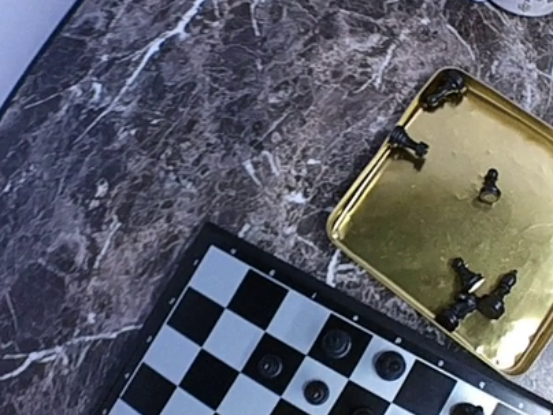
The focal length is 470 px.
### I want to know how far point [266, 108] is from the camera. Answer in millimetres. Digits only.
376

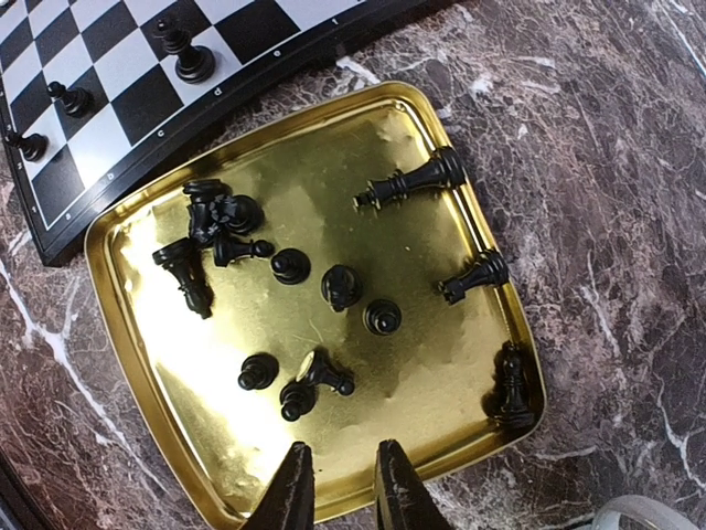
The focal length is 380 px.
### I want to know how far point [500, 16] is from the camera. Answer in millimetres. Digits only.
165

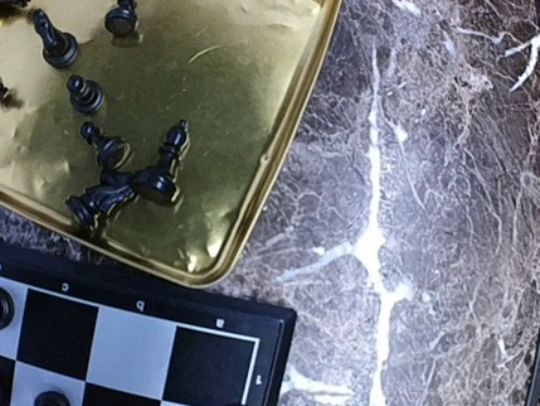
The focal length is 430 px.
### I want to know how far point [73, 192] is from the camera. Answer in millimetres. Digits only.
175

